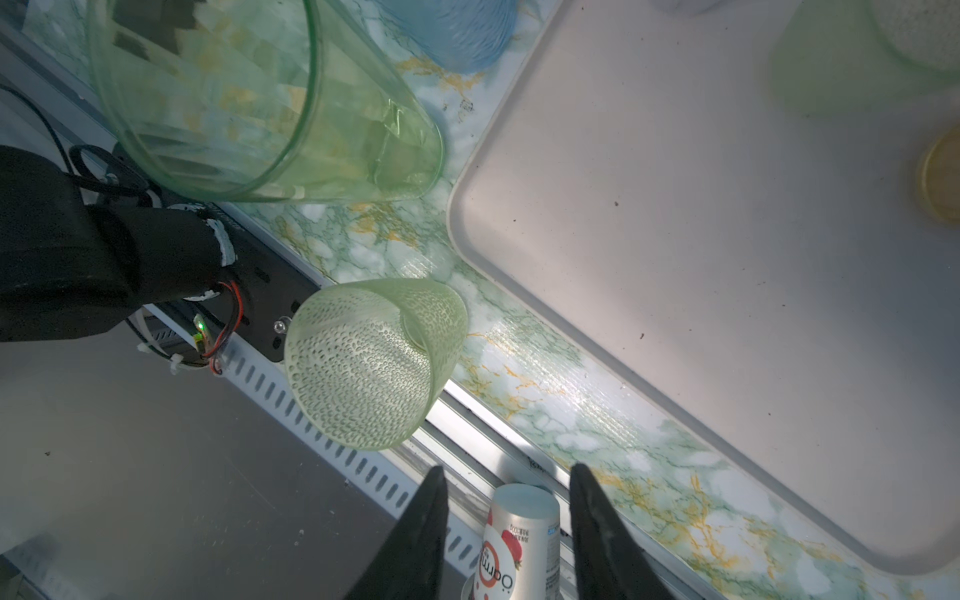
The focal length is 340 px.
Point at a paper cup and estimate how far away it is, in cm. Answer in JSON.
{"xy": [524, 540], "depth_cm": 21.2}
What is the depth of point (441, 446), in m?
0.270
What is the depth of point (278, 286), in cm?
26.1
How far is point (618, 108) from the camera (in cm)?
20.9
